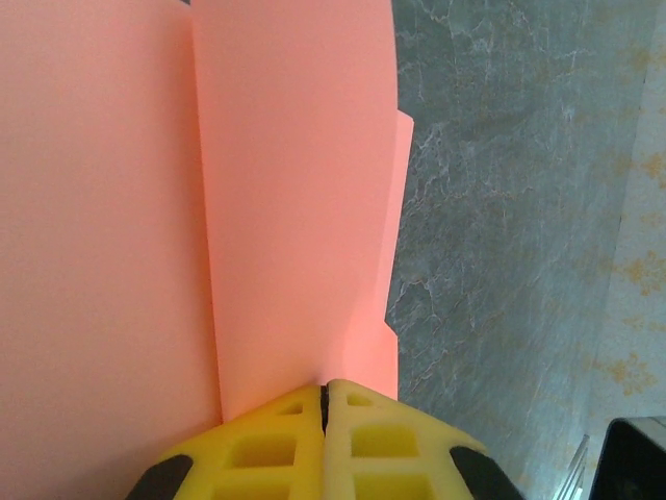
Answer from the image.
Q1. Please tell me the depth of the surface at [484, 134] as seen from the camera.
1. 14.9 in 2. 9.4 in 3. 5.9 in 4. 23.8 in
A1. 3

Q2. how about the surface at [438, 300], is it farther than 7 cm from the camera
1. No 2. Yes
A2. 2

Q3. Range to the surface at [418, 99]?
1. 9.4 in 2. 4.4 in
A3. 2

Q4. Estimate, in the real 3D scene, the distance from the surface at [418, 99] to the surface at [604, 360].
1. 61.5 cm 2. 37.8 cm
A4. 1

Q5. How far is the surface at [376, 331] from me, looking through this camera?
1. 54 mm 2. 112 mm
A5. 2

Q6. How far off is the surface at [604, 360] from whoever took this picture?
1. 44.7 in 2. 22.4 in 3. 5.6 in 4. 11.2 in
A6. 2

